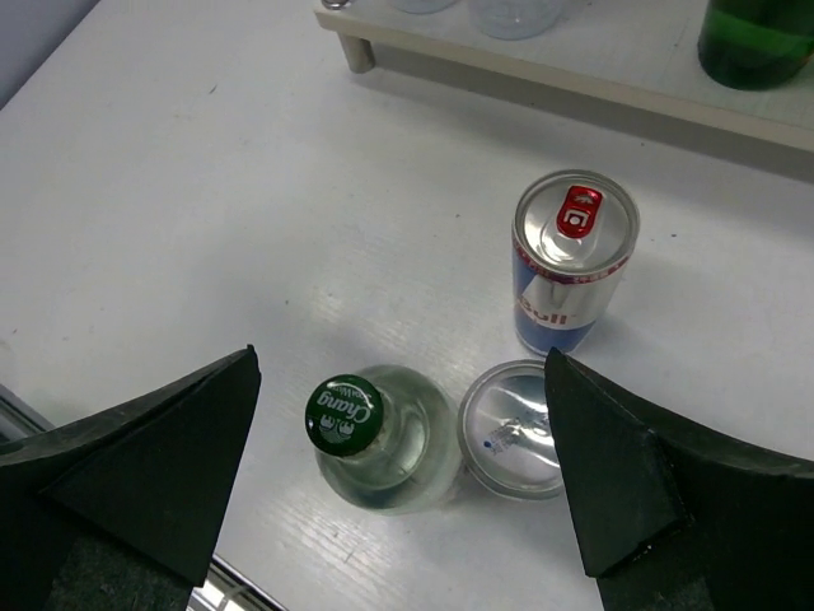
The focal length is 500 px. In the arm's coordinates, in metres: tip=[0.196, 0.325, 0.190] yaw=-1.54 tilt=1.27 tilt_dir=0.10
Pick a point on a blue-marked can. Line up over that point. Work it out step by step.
Blue-marked can: at (575, 229)
Where the gripper would land: (431, 397)
Offset right in the picture ≈ 0.061 m
Offset up in the picture ≈ 0.068 m
Picture right, in the arm's axes = (cos(yaw), sin(yaw)) = (cos(-1.54), sin(-1.54)) = (0.031, -1.000)
Picture up, in the arm's axes = (-sin(yaw), cos(yaw)) = (1.000, 0.031)
Move = offset right × picture right + offset up × picture up = 0.061 × (0.031, -1.000) + 0.068 × (1.000, 0.031) = (0.070, -0.059) m
New position = tip + move = (0.196, 0.325) + (0.070, -0.059) = (0.266, 0.266) m
Length of the move = √(0.070² + (-0.059)²) = 0.092 m
Already lined up (within 0.02 m)? 0.092 ≥ 0.02, so no
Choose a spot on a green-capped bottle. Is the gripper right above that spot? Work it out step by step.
Green-capped bottle: at (756, 43)
Where the gripper would land: (431, 397)
Offset right in the picture ≈ 0.171 m
Offset up in the picture ≈ 0.192 m
Picture right, in the arm's axes = (cos(yaw), sin(yaw)) = (cos(-1.54), sin(-1.54)) = (0.031, -1.000)
Picture up, in the arm's axes = (-sin(yaw), cos(yaw)) = (1.000, 0.031)
Move = offset right × picture right + offset up × picture up = 0.171 × (0.031, -1.000) + 0.192 × (1.000, 0.031) = (0.197, -0.165) m
New position = tip + move = (0.196, 0.325) + (0.197, -0.165) = (0.393, 0.160) m
Length of the move = √(0.197² + (-0.165)²) = 0.257 m
Lined up (within 0.02 m)? 0.257 ≥ 0.02, so no
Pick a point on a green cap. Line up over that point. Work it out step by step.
Green cap: at (346, 406)
Where the gripper would land: (431, 397)
Offset right in the picture ≈ -0.018 m
Offset up in the picture ≈ -0.010 m
Picture right, in the arm's axes = (cos(yaw), sin(yaw)) = (cos(-1.54), sin(-1.54)) = (0.031, -1.000)
Picture up, in the arm's axes = (-sin(yaw), cos(yaw)) = (1.000, 0.031)
Move = offset right × picture right + offset up × picture up = -0.018 × (0.031, -1.000) + (-0.010) × (1.000, 0.031) = (-0.011, 0.018) m
New position = tip + move = (0.196, 0.325) + (-0.011, 0.018) = (0.185, 0.343) m
Length of the move = √((-0.011)² + 0.018²) = 0.021 m
Already lined up (within 0.02 m)? 0.021 ≥ 0.02, so no
